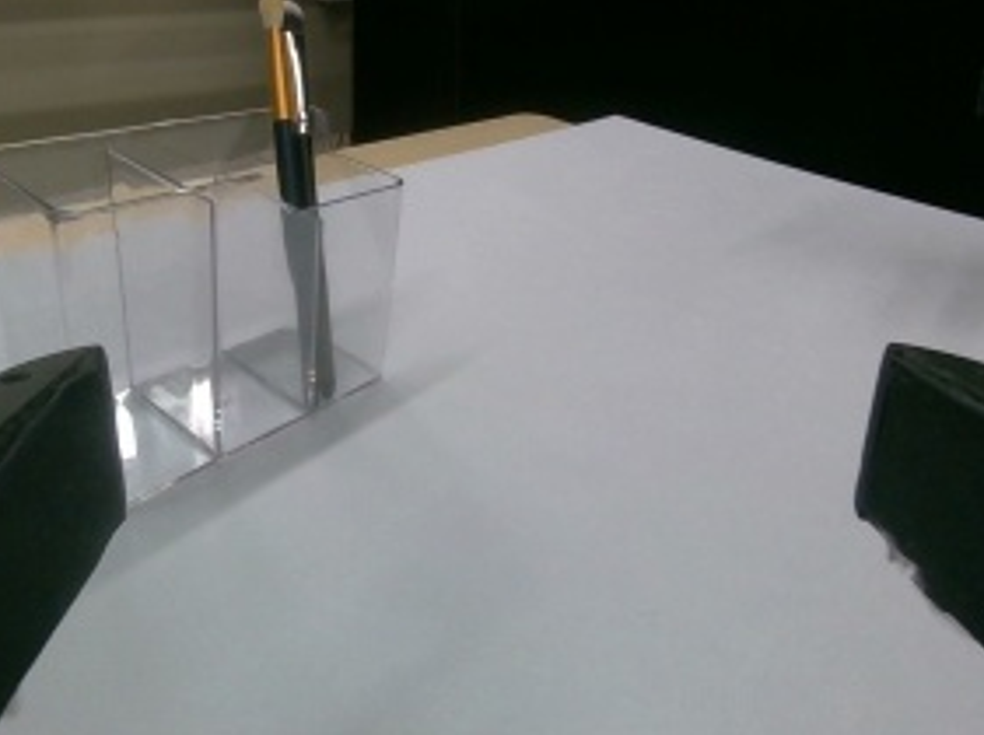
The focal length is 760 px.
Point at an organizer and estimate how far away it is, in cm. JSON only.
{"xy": [159, 260], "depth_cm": 21.0}
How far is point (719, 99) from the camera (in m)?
1.325
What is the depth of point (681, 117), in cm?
138.7
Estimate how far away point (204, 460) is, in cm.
25.6
